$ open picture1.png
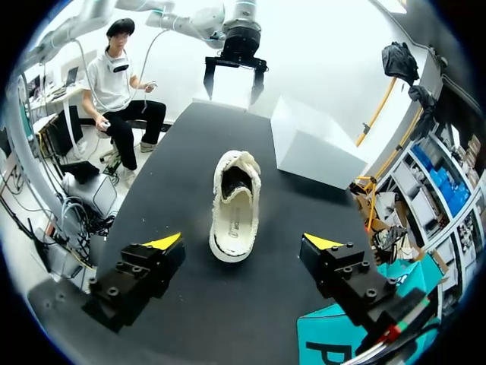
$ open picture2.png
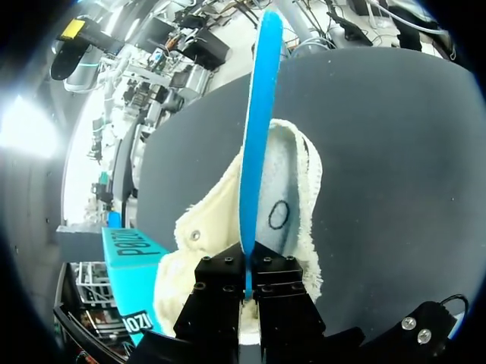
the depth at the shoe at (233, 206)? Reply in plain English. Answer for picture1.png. The shoe at (233, 206) is at a depth of 12.4 inches.
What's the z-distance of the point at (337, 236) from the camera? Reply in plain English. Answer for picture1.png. The distance from the camera to the point at (337, 236) is 13.9 inches.
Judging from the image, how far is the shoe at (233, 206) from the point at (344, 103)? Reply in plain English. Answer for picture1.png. The shoe at (233, 206) and the point at (344, 103) sit about 66.1 inches from each other.
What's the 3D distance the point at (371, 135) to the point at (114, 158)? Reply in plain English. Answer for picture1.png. The distance of the point at (371, 135) from the point at (114, 158) is about 118.6 inches.
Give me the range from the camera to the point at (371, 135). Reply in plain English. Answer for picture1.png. The depth of the point at (371, 135) is 64.0 inches.
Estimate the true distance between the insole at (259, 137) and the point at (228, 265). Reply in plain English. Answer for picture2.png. Measured point to point, the insole at (259, 137) and the point at (228, 265) are 2.6 inches apart.
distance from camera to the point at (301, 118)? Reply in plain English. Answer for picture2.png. Relative to the camera, the point at (301, 118) sits at a depth of 6.8 inches.
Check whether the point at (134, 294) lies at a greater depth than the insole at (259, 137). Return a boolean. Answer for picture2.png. true
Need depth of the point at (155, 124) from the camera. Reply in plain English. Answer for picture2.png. The photo places the point at (155, 124) at a depth of 98.6 inches.
